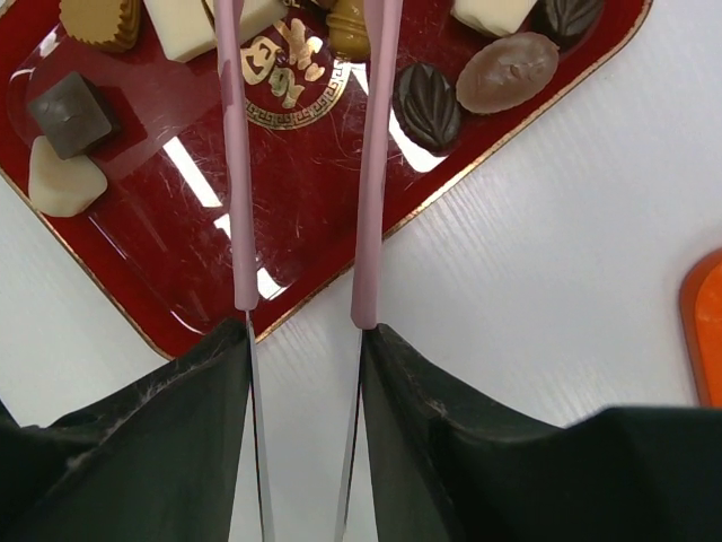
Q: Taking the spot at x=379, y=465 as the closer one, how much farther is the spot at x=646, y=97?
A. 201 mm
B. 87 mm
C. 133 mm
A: B
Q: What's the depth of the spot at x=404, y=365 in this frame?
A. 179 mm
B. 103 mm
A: B
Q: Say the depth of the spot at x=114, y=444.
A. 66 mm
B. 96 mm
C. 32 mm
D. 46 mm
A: D
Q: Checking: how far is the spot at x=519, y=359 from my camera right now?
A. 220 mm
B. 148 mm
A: A
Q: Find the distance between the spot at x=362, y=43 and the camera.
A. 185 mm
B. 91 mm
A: A
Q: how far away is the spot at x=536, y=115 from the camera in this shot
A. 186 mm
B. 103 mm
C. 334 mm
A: A
